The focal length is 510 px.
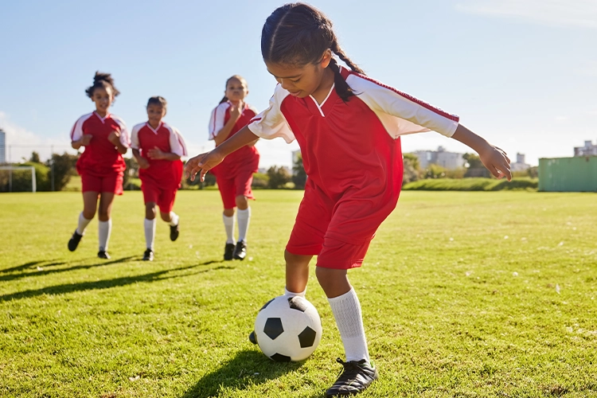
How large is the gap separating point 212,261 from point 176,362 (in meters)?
3.84

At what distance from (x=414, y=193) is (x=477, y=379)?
33909 millimetres

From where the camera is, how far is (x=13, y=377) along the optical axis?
293 cm

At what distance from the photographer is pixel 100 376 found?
2957 millimetres

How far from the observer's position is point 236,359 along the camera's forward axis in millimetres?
3186

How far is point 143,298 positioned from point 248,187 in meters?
3.05

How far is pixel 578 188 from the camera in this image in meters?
37.5

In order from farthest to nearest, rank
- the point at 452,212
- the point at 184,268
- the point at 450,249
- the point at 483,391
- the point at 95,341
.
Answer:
the point at 452,212
the point at 450,249
the point at 184,268
the point at 95,341
the point at 483,391

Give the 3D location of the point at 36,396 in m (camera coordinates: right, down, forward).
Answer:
(-1.39, 1.05, 2.67)

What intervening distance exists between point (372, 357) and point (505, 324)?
126cm

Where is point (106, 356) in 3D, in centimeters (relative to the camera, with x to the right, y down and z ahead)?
(-124, 102, 327)

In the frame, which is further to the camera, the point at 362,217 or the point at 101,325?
the point at 101,325

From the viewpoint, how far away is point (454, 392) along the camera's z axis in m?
2.65

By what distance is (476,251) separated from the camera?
7.34 meters

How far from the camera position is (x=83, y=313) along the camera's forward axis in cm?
428

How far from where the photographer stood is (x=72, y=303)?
461cm

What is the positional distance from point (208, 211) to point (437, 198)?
530 inches

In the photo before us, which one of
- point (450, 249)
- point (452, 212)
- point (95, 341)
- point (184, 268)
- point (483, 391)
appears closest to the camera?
point (483, 391)

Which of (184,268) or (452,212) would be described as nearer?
(184,268)

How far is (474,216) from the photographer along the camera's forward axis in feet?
44.8

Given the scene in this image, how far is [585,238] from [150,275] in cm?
700

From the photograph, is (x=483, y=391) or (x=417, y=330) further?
(x=417, y=330)

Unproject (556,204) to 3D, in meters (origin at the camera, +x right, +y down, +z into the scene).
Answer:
(9.67, 0.19, 18.91)
